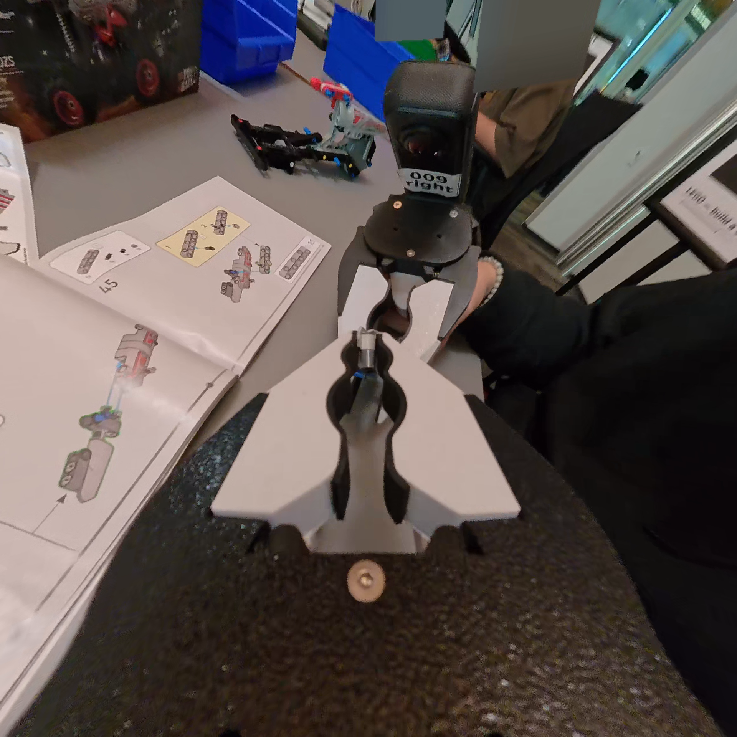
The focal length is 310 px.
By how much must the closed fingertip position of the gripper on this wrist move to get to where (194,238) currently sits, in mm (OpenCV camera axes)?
(-139, -89, 94)

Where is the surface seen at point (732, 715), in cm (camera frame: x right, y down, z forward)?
(18.7, 17.8, 15.9)

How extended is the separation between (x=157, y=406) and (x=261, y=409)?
9.4 cm

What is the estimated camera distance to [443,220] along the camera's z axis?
21.3 centimetres

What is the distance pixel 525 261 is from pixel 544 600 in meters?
3.69

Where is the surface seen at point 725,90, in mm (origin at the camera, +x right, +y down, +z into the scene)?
(3035, -2369, 2630)

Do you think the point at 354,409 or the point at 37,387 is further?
the point at 354,409

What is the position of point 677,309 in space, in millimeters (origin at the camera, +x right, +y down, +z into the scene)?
(282, -53, 282)

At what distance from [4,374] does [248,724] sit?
178mm

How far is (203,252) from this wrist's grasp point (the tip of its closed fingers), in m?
0.17

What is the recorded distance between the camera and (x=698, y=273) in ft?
7.24

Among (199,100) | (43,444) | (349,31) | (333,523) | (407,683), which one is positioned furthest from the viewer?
(349,31)

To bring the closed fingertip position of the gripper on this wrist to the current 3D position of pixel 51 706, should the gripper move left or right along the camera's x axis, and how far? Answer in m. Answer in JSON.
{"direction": "left", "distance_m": 0.042}

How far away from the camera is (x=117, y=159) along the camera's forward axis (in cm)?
25.5

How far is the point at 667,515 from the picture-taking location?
0.22 m

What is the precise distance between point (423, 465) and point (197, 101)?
49.2 cm

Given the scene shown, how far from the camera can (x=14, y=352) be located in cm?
13.7

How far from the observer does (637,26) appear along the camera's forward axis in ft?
11.48

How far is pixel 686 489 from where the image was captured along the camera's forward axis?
22.0 centimetres

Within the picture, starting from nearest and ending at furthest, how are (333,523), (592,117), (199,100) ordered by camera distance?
1. (333,523)
2. (199,100)
3. (592,117)

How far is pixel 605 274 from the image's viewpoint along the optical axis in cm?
309.7

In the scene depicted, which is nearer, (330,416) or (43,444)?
(330,416)

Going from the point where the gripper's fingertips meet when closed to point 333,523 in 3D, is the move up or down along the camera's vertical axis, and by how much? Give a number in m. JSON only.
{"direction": "down", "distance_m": 0.105}

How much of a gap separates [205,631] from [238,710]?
1.1 centimetres

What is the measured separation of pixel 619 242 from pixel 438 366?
3.006 feet

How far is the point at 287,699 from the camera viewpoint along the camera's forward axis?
0.128 feet

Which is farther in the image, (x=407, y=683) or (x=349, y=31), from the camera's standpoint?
(x=349, y=31)
